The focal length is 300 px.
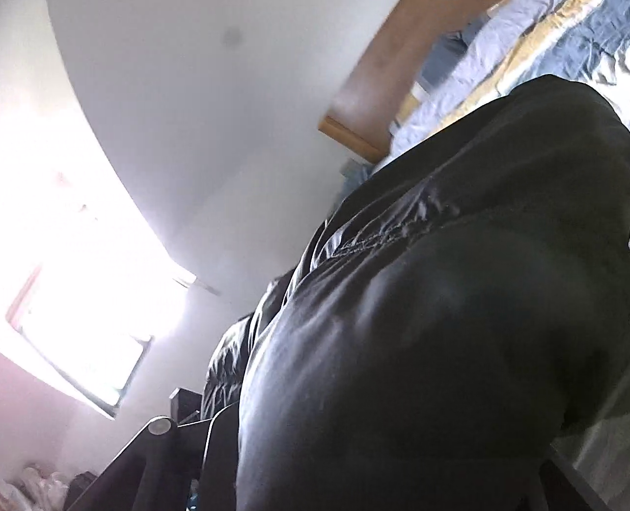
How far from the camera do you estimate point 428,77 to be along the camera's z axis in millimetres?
1178

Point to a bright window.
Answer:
[64, 255]

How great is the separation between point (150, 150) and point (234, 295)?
92.9cm

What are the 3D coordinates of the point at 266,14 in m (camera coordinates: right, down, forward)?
(-0.323, -1.428, 1.361)

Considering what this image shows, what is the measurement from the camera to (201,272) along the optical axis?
1.568 m

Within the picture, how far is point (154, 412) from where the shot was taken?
3.944 ft

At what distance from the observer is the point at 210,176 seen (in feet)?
5.999

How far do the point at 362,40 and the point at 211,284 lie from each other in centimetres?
153.9

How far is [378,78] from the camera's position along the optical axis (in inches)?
55.06

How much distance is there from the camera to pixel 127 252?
4.722 ft

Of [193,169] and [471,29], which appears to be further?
[193,169]

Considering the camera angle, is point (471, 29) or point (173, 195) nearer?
point (471, 29)

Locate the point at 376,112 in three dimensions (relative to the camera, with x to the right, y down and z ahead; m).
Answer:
(0.332, -0.814, 1.556)

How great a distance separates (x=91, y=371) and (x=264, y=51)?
2.042 metres

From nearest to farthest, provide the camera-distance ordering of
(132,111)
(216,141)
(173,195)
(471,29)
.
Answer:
(471,29), (132,111), (173,195), (216,141)

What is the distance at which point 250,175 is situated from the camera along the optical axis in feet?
6.425

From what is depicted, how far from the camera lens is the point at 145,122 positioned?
1322mm

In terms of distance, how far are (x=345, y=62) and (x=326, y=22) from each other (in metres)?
0.269
